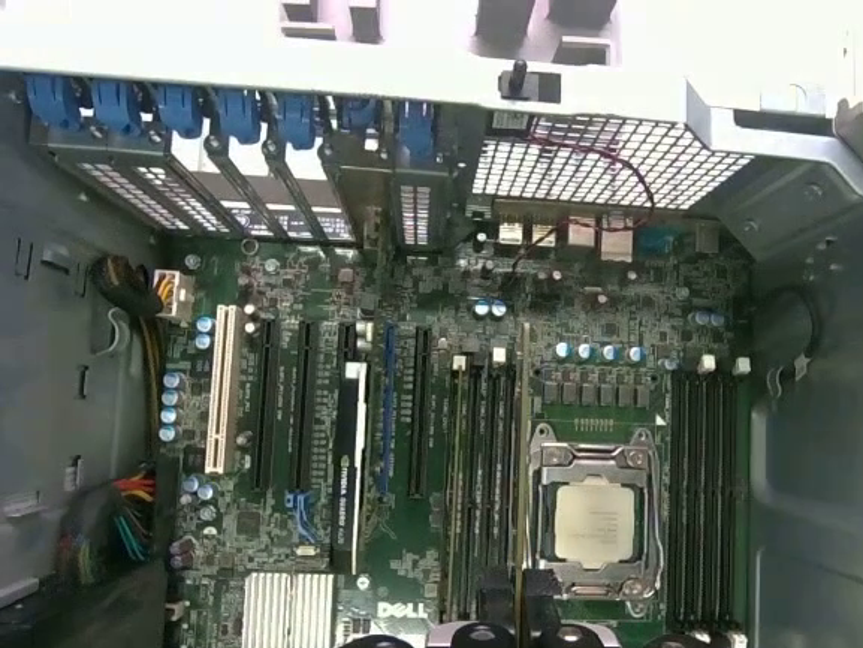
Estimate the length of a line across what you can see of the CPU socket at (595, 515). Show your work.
Real size ~ 8.2 cm
Endpoints: (594, 445), (597, 598)
Apparent size = sqrt((597 - 594)**2 + (598 - 445)**2) = 153 px
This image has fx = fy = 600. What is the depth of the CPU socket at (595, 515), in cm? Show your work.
Depth = focal length * real size / apparent size = 600 * 8.2 / 153 = 32.2 cm
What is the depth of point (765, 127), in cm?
20.7
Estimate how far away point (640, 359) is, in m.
0.333
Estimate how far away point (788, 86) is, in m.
0.207
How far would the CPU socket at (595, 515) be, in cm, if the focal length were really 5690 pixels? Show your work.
Depth = focal length * real size / apparent size = 5690 * 8.2 / 153 = 305.0 cm
